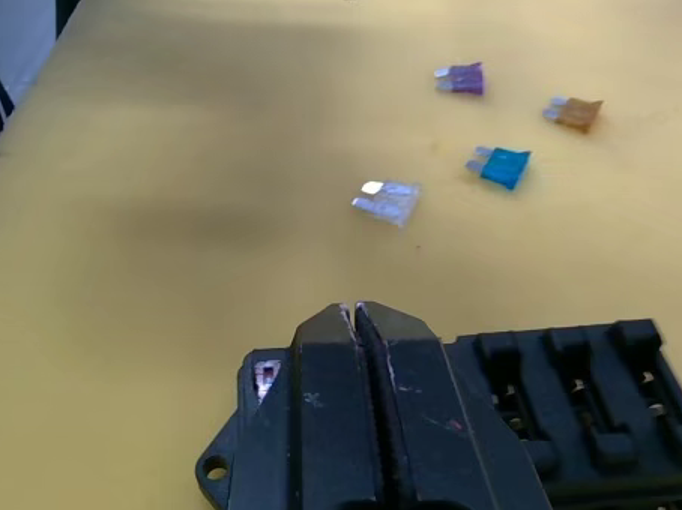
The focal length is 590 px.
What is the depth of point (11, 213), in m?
0.191
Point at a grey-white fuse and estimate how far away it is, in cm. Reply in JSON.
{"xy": [388, 203], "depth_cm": 19.3}
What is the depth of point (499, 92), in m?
0.240
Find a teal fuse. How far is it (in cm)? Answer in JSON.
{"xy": [503, 165], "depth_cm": 20.1}
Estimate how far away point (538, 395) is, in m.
0.122
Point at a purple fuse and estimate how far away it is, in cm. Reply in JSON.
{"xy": [464, 80], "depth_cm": 23.9}
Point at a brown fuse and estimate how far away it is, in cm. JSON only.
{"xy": [571, 110], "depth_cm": 22.5}
